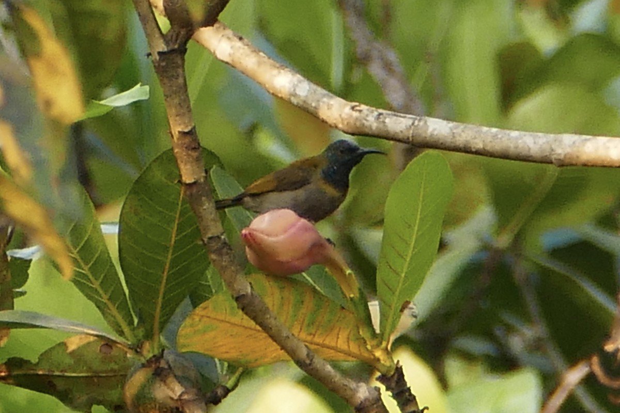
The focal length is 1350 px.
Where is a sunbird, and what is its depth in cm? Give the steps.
Pixel: (304, 184)
Edges: (217, 208), (384, 154)
Size in the image = √((384 − 217)² + (208 − 154)²) = 176 px
Actual size ≈ 11.7 cm
Distance from the camera = focal length × actual size ÷ size in the image = 1350 × 11.7 ÷ 176 = 89.7 cm
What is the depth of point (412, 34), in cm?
92.6
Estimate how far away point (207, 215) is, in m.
0.444
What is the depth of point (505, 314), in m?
0.845
